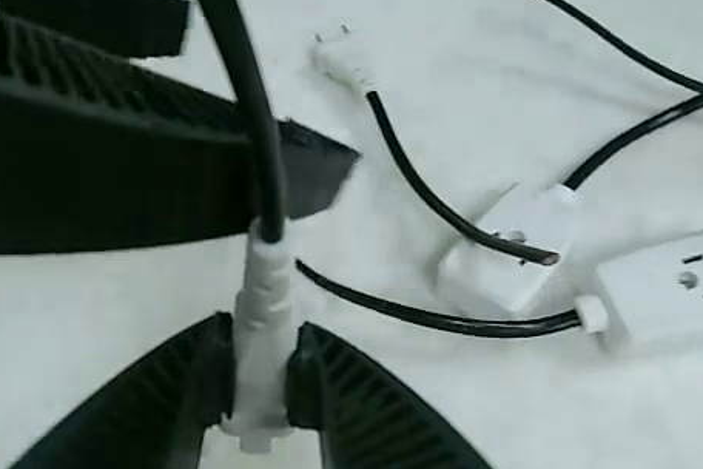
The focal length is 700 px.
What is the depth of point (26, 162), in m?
0.081
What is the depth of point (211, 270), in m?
0.270
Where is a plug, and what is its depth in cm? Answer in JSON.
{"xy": [487, 284], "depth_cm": 22.7}
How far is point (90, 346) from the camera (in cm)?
26.0
